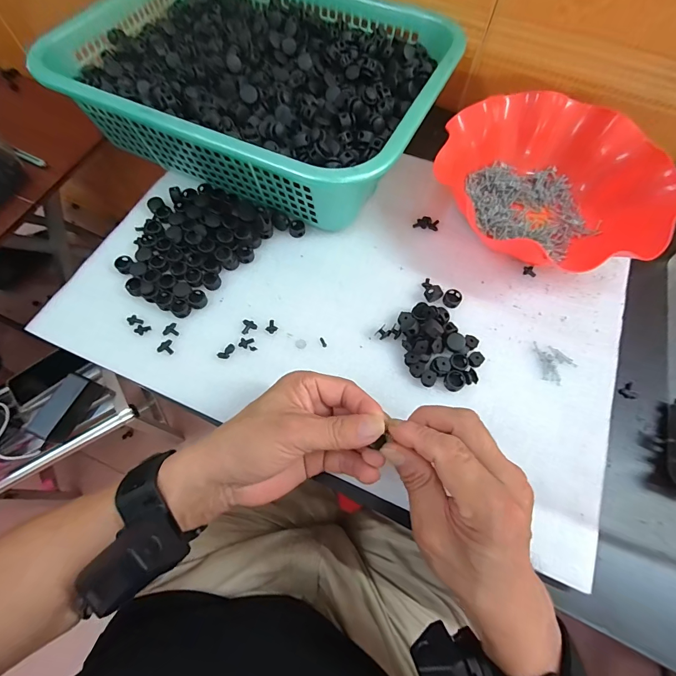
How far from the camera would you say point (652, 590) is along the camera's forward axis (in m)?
0.283

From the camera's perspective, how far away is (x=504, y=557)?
0.649 feet

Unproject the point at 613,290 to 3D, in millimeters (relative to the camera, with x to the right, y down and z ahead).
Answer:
(287, -49, 384)

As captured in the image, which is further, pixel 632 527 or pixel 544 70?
pixel 544 70

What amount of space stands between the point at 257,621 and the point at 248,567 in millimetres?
48

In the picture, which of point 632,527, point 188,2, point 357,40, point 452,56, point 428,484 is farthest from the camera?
point 188,2

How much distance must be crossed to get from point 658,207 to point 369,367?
333mm

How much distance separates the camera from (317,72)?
15.25 inches

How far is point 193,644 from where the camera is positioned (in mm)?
307

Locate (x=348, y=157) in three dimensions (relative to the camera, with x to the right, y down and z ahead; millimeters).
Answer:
(10, -165, 337)

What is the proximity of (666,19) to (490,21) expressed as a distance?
6.59 inches

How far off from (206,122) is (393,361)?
28.4 centimetres

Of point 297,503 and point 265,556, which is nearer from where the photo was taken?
point 265,556

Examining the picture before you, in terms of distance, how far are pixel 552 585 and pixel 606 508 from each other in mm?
79

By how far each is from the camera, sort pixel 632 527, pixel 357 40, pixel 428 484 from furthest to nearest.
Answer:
pixel 357 40, pixel 632 527, pixel 428 484

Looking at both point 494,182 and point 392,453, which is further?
point 494,182

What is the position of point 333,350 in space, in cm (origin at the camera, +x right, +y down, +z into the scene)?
(-0.4, 1.2, 34.5)

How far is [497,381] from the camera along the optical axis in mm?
334

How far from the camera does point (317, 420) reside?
0.805 ft

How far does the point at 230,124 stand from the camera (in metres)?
0.359

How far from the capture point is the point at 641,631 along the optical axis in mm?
269

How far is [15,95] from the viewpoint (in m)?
0.846

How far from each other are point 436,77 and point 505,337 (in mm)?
265
